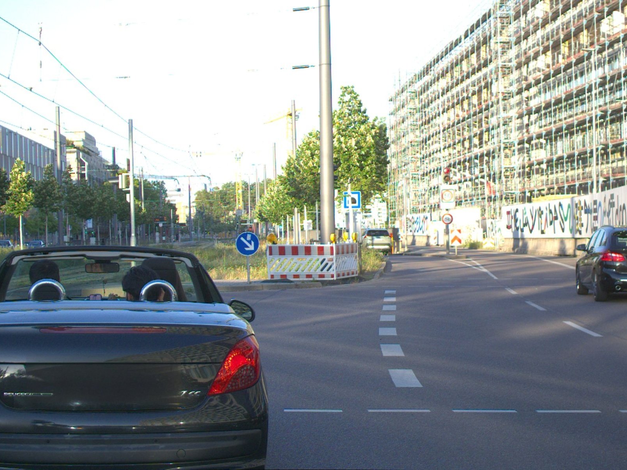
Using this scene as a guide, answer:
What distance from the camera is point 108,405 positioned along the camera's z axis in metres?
6.12

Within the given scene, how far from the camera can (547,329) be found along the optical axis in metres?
20.6

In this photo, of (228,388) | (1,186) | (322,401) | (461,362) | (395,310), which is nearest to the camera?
(228,388)

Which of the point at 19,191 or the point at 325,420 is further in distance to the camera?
the point at 19,191

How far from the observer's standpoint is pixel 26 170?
7135 cm

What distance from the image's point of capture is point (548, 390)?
12.8m

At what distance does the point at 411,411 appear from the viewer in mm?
11297

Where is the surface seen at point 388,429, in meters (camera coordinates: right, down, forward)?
(0.58, 1.49, 10.31)

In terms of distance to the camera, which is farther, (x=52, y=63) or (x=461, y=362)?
(x=52, y=63)

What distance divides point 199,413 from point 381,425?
440cm

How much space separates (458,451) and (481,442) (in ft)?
1.46

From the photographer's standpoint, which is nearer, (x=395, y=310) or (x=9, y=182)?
(x=395, y=310)

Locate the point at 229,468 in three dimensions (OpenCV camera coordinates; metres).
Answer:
(-0.39, 1.07, 6.19)

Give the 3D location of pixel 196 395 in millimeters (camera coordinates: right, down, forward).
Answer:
(-546, 744, 6262)

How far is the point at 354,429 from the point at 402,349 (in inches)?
273

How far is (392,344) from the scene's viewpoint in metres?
17.8

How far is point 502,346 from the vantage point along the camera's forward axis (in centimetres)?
1762

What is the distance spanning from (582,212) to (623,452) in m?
60.4

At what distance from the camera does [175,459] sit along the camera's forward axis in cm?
617

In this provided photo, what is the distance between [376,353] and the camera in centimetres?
1659

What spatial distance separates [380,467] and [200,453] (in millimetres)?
2707

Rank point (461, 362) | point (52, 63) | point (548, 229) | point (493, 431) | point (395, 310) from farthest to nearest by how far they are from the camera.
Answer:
point (548, 229) > point (52, 63) > point (395, 310) > point (461, 362) > point (493, 431)

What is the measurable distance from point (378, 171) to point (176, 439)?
3492 centimetres
